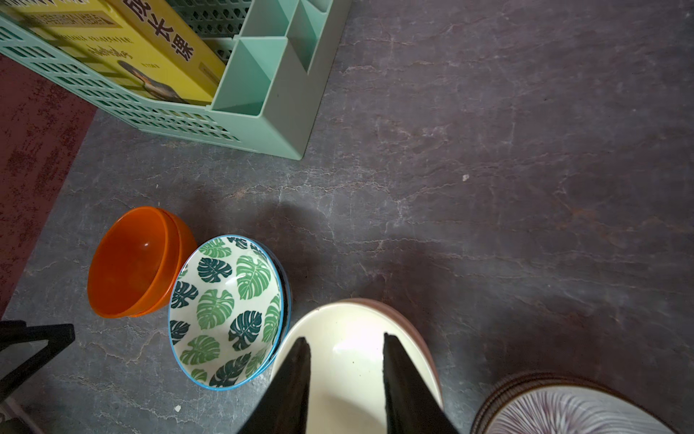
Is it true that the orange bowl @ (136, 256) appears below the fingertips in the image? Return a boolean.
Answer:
false
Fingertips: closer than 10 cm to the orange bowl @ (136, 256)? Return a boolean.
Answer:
false
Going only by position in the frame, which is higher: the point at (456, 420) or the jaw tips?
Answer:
the jaw tips
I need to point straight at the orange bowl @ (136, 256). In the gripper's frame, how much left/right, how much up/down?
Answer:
left: 25.4 cm, then down: 9.0 cm
